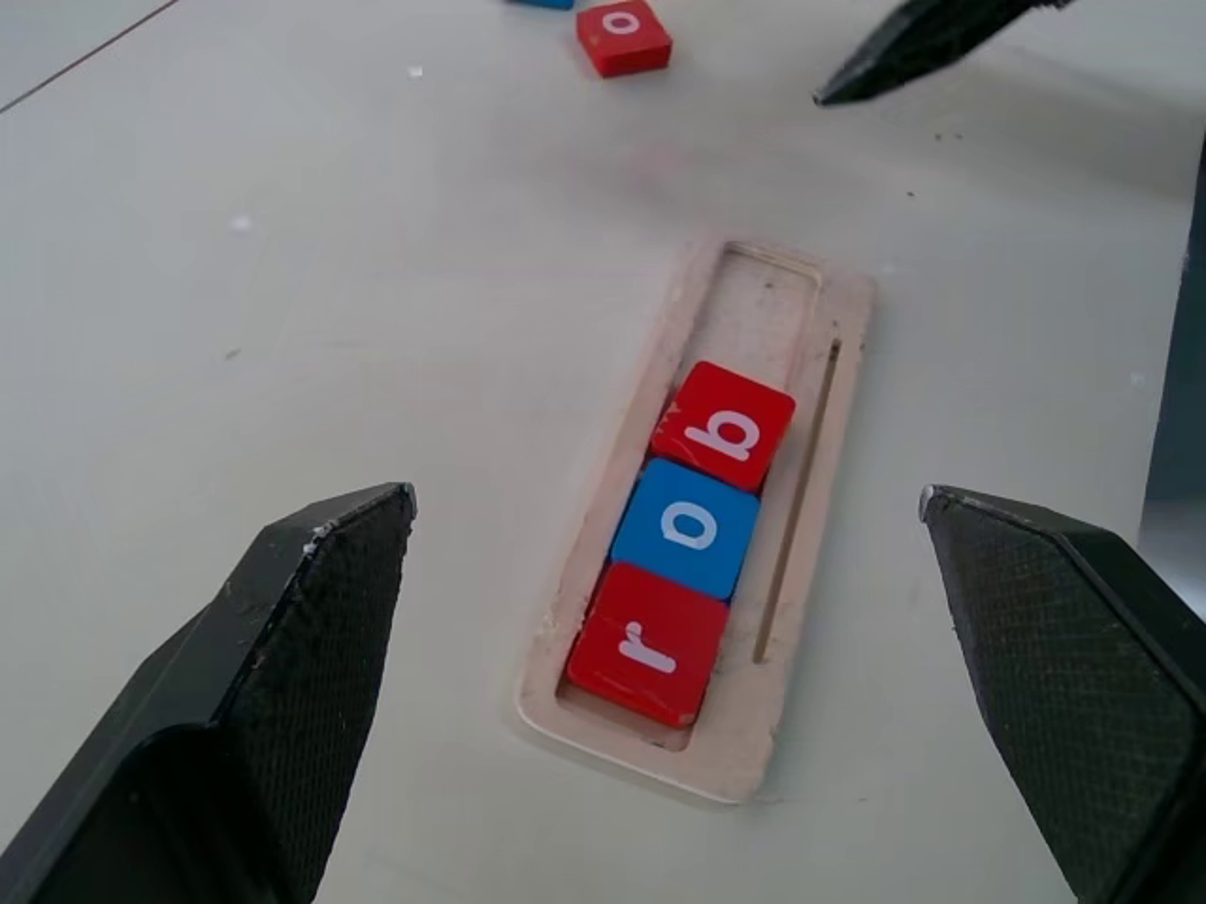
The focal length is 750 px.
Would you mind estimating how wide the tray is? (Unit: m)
0.059 m

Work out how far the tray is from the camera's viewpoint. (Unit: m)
0.233 m

